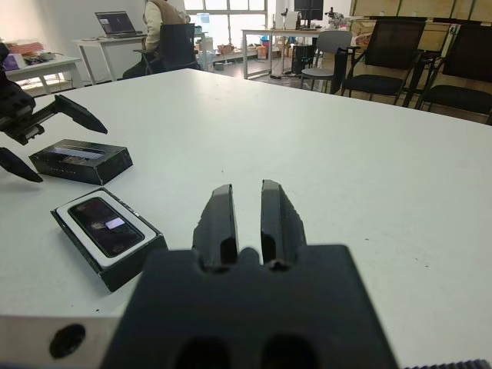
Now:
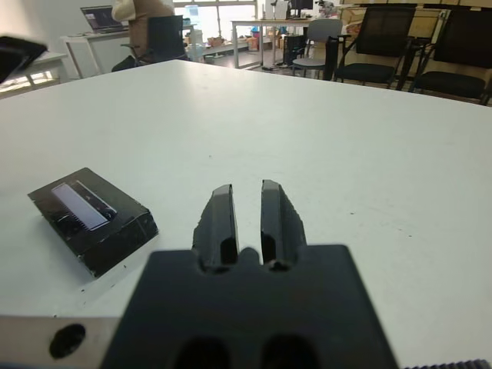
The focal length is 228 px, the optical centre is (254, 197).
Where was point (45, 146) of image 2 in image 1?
hidden
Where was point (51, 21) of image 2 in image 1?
[65, 24]
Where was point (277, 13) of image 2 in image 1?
[287, 23]
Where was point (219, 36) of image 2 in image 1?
[229, 44]
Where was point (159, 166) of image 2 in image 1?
[172, 178]
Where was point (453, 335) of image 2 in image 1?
out of view
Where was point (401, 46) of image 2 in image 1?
[410, 59]
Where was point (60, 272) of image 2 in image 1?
[77, 284]
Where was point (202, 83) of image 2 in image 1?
[214, 93]
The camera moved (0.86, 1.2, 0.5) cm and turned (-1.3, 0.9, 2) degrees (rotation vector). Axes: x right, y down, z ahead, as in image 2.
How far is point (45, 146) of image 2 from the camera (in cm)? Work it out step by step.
Same point in image 1: hidden, so can't triangulate
Estimated depth ≈ 33.5 cm
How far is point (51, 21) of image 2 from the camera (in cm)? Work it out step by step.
Same point in image 1: (65, 24)
Lens distortion: too large to triangulate
Estimated depth ≈ 264.4 cm
